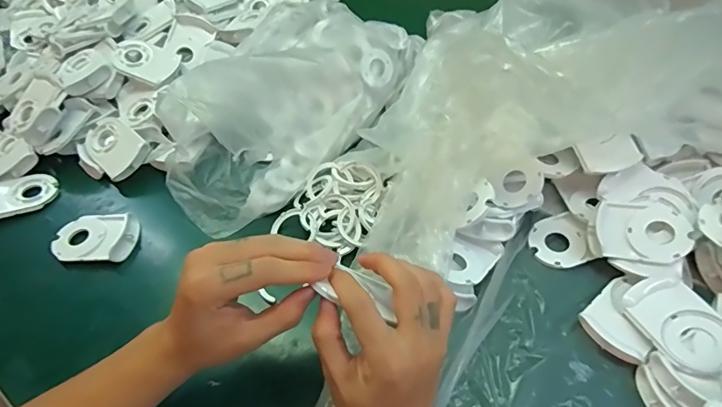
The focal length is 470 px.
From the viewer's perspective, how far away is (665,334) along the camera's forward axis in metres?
0.38

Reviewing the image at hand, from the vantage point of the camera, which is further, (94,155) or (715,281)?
(94,155)

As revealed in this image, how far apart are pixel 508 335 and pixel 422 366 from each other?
0.15 m

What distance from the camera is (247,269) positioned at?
29.9 cm

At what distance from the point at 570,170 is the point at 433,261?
19.8cm

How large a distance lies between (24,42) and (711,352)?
0.97 m

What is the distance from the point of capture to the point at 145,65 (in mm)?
611

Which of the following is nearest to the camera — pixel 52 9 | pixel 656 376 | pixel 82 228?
pixel 656 376

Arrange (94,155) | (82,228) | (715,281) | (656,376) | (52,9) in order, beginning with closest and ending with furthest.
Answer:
(656,376) < (715,281) < (82,228) < (94,155) < (52,9)

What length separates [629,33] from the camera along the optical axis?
15.66 inches

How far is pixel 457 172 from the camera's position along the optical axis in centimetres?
43.3

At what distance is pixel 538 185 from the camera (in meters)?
0.46

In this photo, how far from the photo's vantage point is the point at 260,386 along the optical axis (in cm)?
39.8

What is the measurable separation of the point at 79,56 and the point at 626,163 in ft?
2.22

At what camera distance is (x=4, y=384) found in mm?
413

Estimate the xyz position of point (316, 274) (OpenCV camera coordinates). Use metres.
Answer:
(-0.030, 0.047, 0.318)

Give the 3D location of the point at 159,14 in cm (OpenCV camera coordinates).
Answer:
(-29.1, -27.4, 68.7)

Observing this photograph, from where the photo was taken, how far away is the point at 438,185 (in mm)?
427

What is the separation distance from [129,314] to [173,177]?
15.5 cm

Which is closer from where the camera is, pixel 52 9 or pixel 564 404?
pixel 564 404

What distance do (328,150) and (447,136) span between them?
0.497 feet

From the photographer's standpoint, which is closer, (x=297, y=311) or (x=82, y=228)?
(x=297, y=311)

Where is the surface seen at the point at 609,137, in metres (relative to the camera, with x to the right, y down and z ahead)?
(0.252, -0.067, 0.479)
